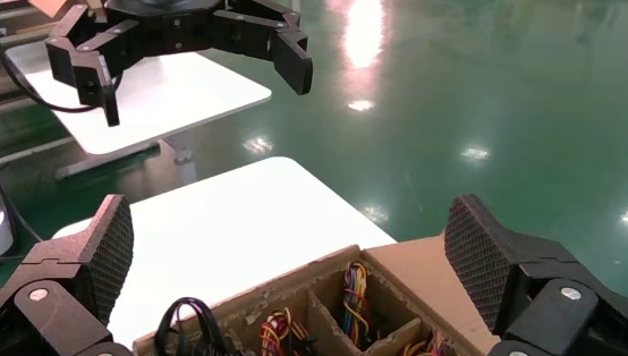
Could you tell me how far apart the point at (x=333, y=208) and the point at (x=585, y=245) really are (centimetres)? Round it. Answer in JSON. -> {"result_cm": 124}
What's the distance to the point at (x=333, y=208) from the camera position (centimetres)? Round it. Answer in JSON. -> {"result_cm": 104}
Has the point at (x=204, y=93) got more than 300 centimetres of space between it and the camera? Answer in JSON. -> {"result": false}
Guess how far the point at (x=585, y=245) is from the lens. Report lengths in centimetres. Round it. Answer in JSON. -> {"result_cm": 186}
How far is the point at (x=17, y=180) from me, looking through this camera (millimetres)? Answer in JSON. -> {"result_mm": 2142}
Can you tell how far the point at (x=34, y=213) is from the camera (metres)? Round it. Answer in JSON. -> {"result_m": 1.95}
